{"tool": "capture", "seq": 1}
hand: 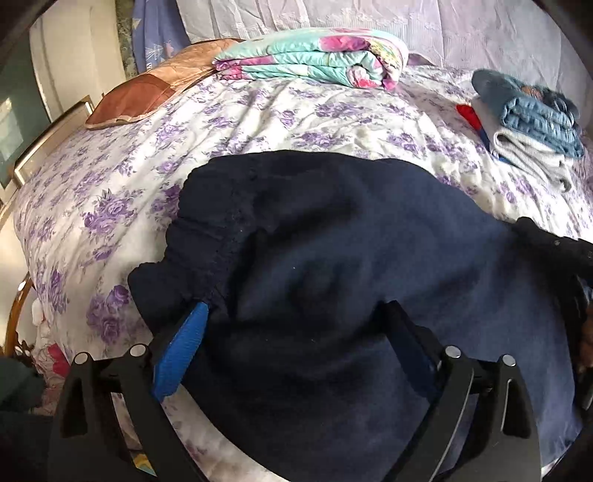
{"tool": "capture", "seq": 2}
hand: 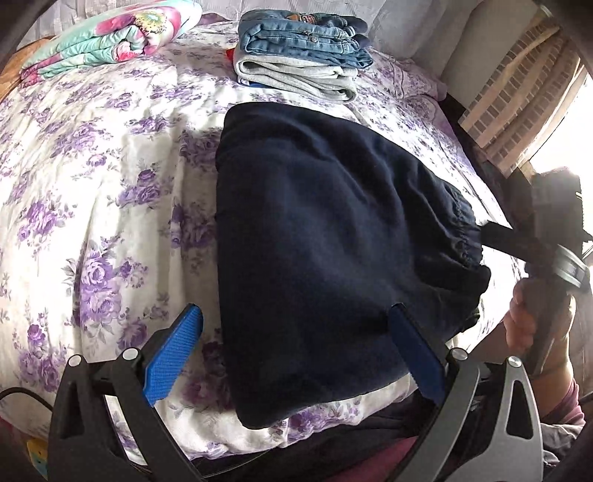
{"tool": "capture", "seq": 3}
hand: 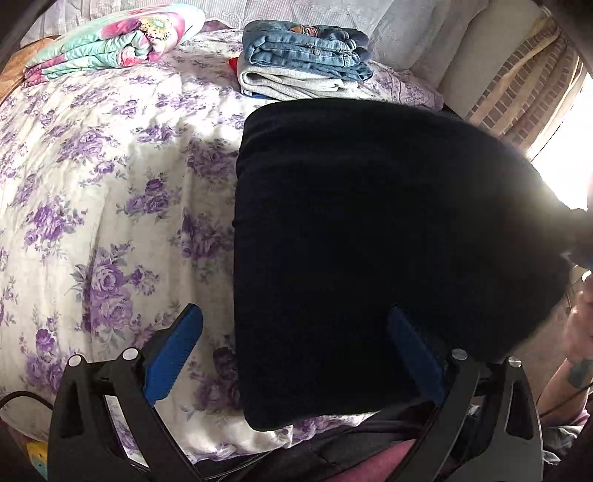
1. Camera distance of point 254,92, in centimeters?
33.4 cm
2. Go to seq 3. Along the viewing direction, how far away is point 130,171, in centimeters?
16.1 cm
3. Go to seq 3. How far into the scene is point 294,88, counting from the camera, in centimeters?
33.7 cm
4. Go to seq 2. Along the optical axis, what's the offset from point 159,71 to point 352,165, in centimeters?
-9.7 cm
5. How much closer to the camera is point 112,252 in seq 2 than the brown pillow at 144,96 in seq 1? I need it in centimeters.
24.2 cm
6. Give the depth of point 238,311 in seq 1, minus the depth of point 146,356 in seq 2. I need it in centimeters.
3.5 cm
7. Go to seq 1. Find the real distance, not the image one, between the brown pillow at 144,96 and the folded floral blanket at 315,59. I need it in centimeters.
39.1 cm
